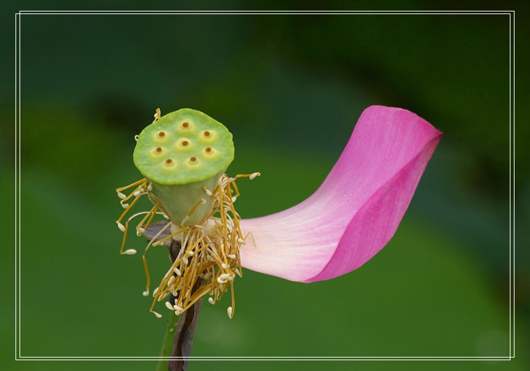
Q: the cluster of stamens @ (194, 247) broader than 0.1 m
A: No.
Q: Tell me the width of the lotus seed pod @ (184, 162) in the real world. Give it in m. Just the number.
A: 0.031
